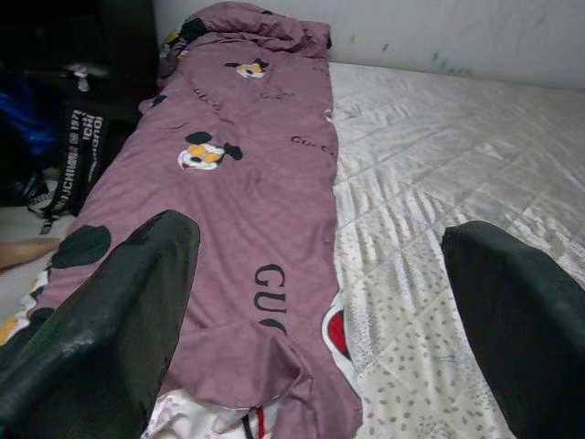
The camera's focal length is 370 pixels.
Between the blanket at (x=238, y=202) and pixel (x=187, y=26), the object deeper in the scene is pixel (x=187, y=26).
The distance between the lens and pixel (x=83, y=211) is 625 millimeters.
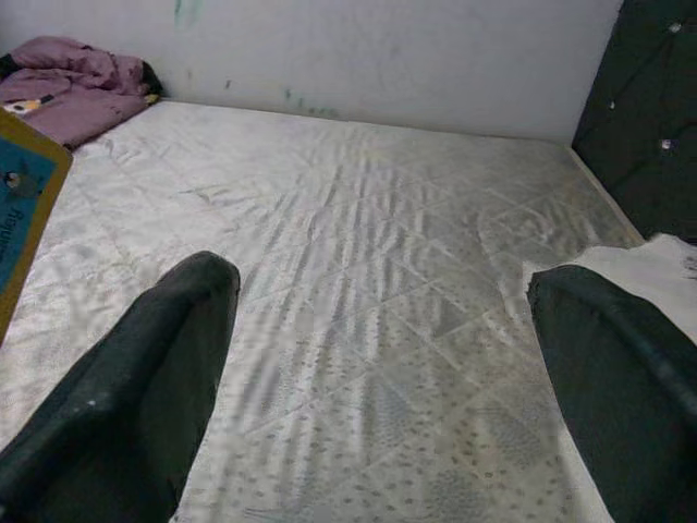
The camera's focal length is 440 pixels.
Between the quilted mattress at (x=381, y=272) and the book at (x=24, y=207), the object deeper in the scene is the quilted mattress.
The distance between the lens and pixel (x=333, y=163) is 1089 millimeters.
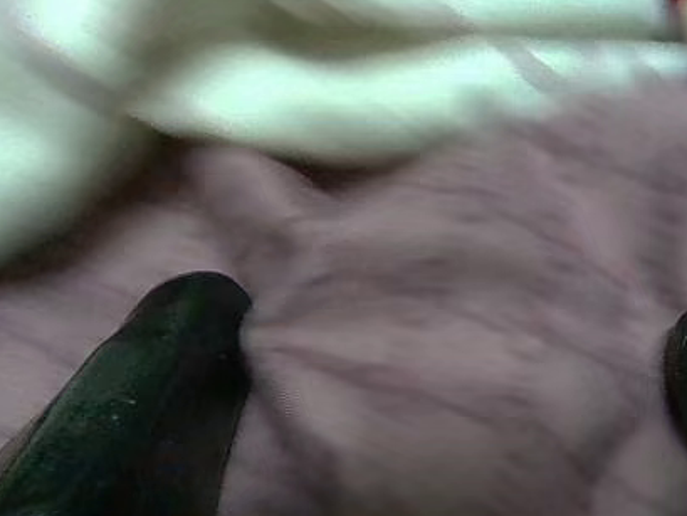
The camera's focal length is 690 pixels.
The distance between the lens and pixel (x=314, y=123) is 99 millimeters.
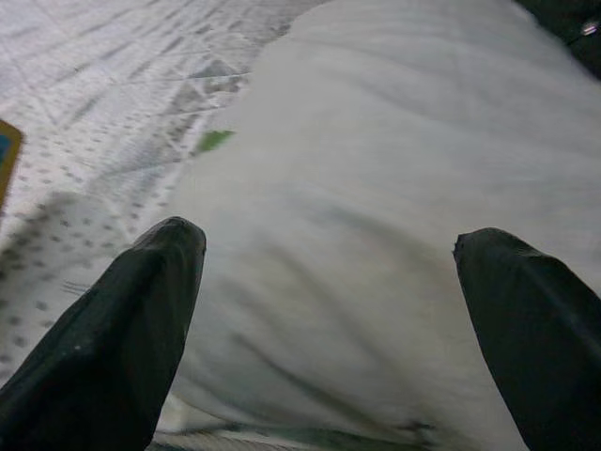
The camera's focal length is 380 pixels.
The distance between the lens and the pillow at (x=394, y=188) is 174 millimeters.
